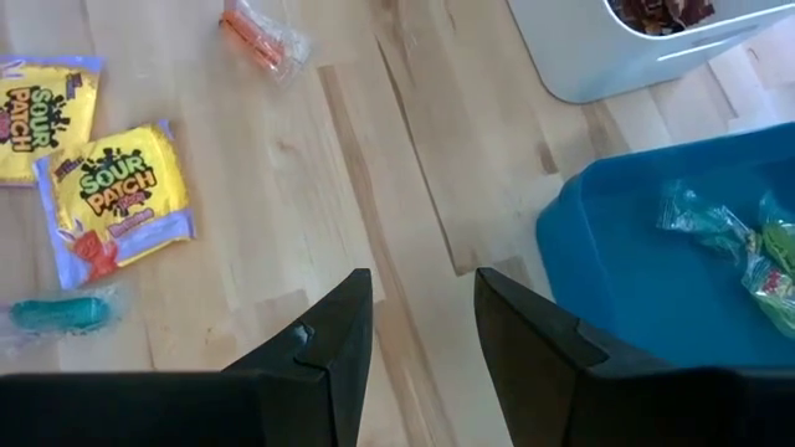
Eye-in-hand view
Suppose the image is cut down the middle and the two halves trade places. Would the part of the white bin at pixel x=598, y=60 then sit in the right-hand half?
no

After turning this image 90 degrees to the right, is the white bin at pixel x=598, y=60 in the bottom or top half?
bottom

